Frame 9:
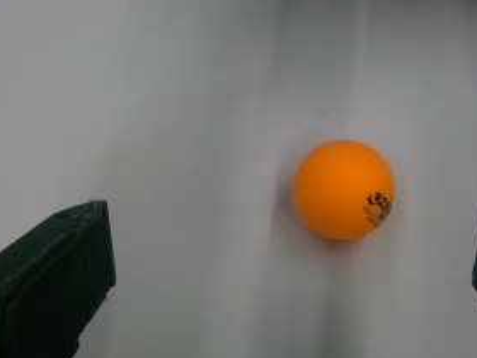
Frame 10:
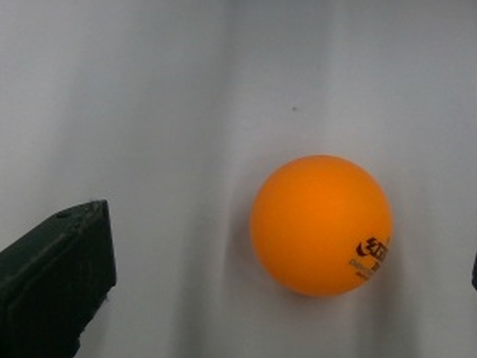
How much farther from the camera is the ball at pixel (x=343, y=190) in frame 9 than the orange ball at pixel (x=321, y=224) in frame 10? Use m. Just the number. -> 0.042
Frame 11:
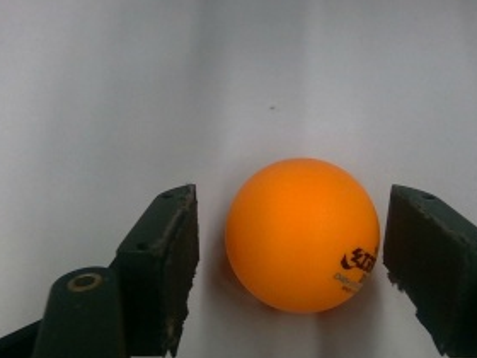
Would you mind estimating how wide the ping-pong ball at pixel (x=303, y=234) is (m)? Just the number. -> 0.038
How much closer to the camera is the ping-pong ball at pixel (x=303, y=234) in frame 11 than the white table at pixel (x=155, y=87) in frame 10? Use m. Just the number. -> 0.065
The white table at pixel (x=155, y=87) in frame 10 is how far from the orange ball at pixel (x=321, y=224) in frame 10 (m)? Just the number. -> 0.095
